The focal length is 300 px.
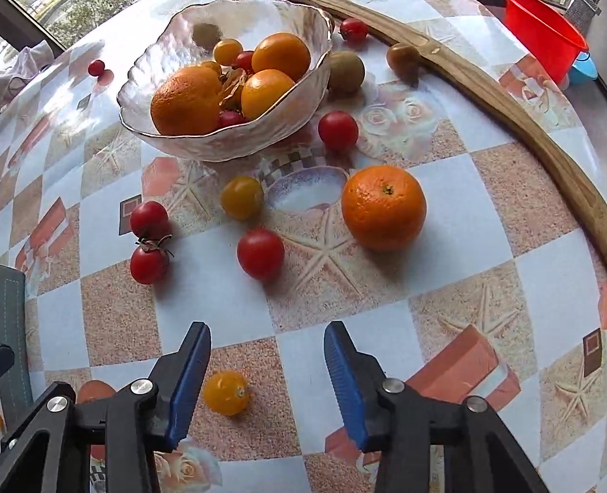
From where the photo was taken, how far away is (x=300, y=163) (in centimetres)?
16.0

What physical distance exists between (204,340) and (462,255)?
0.413ft

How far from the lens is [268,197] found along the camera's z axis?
0.519 ft

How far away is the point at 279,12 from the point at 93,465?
34.2 centimetres

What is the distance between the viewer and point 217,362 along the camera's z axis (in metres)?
0.140

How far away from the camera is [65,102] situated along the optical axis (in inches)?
9.09

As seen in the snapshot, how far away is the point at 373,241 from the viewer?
12.3 cm

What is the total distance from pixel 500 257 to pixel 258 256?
0.125 metres

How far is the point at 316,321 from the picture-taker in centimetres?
13.9

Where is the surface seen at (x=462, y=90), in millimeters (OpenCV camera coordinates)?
(109, -103, 157)

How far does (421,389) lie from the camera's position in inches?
4.82

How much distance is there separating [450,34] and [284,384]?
270mm

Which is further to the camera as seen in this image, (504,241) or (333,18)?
(333,18)

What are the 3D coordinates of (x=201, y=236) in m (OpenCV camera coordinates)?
(-0.057, -0.006, 0.158)

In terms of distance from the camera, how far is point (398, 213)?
0.114 m

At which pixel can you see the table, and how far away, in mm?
(490, 235), 135 mm

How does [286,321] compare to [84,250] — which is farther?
[84,250]
